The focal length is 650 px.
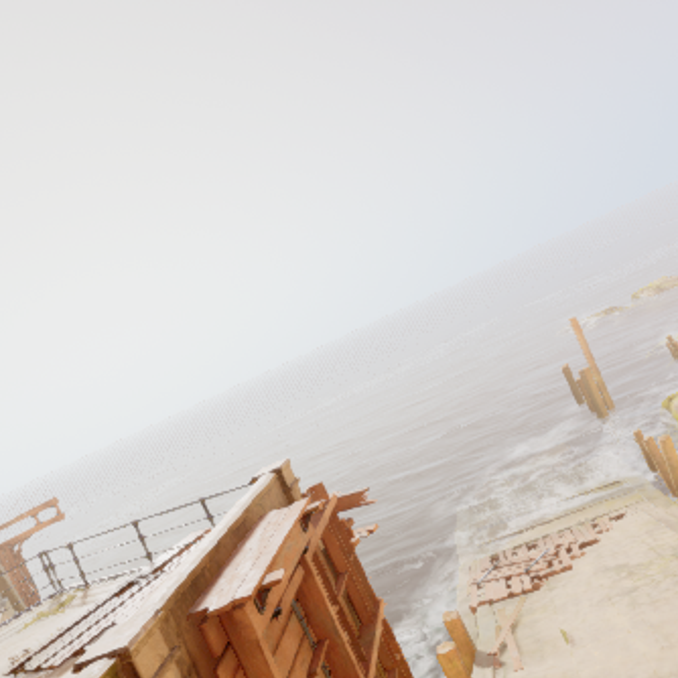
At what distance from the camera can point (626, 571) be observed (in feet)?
54.7

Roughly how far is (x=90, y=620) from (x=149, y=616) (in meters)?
6.09

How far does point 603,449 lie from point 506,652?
20009 mm

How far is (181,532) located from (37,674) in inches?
2017

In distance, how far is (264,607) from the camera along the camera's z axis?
235 inches

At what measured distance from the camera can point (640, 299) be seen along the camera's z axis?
67.5 meters

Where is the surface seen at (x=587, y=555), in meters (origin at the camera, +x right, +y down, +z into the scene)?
(6.96, 6.21, 19.32)

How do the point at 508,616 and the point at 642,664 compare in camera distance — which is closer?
the point at 642,664

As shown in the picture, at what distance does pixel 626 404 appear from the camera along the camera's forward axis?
1495 inches

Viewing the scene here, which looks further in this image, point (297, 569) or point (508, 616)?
point (508, 616)

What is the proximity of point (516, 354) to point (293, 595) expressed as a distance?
69266 mm

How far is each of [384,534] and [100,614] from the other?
24659mm

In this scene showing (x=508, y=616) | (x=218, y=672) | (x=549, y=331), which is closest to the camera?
(x=218, y=672)

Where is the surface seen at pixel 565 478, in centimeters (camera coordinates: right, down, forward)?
(934, 592, 2854)

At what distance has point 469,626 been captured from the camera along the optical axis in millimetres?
18434

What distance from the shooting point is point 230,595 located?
227 inches

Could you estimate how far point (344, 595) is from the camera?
9904 mm

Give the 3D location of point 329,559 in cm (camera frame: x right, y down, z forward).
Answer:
(-21, 353, 1037)

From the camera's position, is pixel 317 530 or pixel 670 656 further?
pixel 670 656

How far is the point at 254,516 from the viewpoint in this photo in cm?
850

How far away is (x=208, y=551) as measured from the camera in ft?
22.5

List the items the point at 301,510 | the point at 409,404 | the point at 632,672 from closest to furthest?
the point at 301,510 < the point at 632,672 < the point at 409,404

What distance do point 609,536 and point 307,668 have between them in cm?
1544
